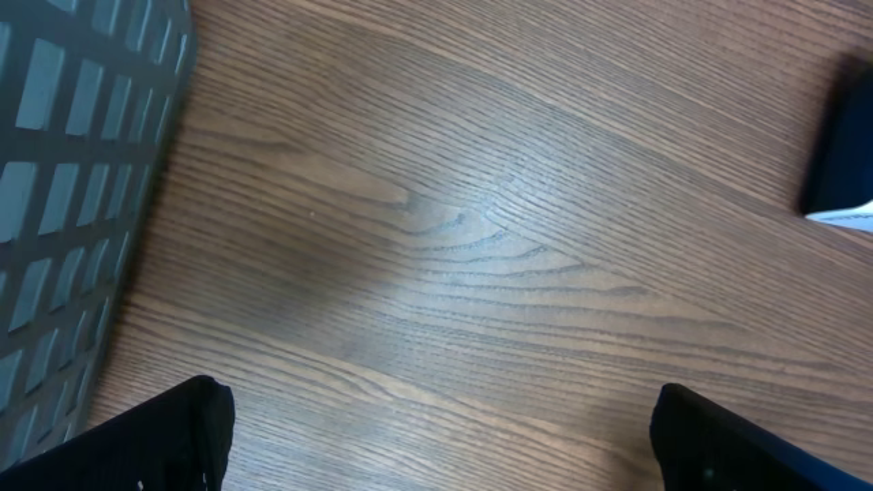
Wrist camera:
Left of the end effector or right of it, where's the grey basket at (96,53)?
Looks like left.
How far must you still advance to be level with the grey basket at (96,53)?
Approx. 9.1 cm.
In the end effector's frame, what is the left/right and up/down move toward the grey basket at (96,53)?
Move the gripper 11.5 cm left and 6.6 cm up.
